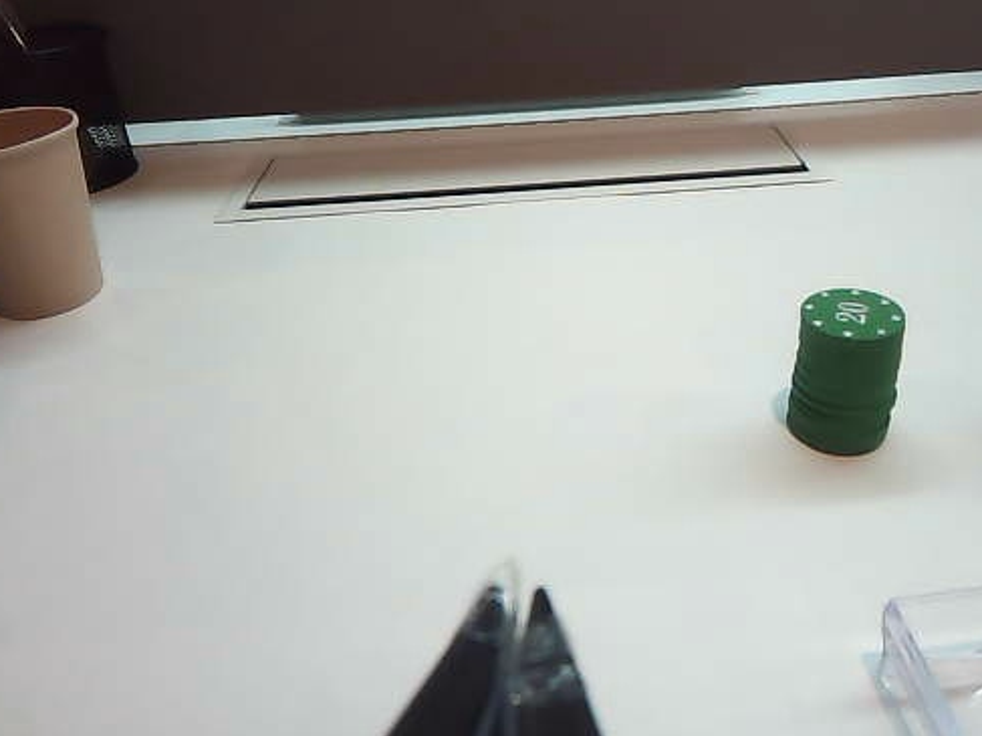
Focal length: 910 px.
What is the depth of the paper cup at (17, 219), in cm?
46.8
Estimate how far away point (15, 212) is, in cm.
43.8
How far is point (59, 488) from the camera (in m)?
0.354
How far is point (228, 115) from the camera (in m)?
0.682
